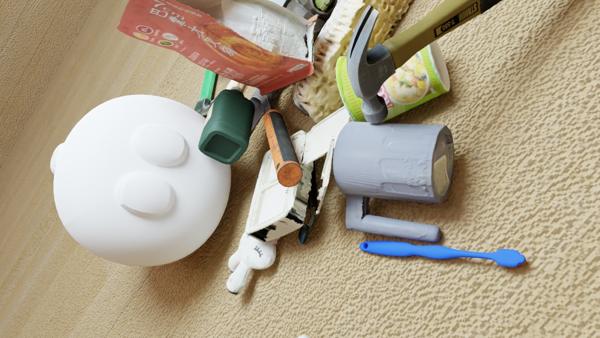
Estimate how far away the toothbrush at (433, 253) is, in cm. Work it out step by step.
Edges: (359, 244), (526, 260)
Physical span parallel to the image plane: about 17.0 cm
Apparent span = sqrt((526 - 359)^2 + (260 - 244)^2) = 168 px
Focal length: about 430 px
Distance = focal length * physical span / apparent span = 430 * 17.0 / 168 = 43.5 cm
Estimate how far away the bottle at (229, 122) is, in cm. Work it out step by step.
Edges: (242, 92), (216, 160)
Physical span parallel to the image plane: about 10.9 cm
Apparent span = sqrt((242 - 216)^2 + (160 - 92)^2) = 73 px
Distance = focal length * physical span / apparent span = 430 * 10.9 / 73 = 64.2 cm
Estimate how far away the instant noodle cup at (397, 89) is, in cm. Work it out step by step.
Edges: (339, 91), (449, 74)
Physical span parallel to the image plane: about 13.2 cm
Apparent span = sqrt((449 - 339)^2 + (91 - 74)^2) = 111 px
Distance = focal length * physical span / apparent span = 430 * 13.2 / 111 = 51.1 cm
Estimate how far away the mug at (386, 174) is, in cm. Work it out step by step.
Edges: (333, 173), (453, 173)
Physical span parallel to the image plane: about 12.8 cm
Apparent span = 453 - 333 = 120 px
Distance = focal length * physical span / apparent span = 430 * 12.8 / 120 = 45.9 cm
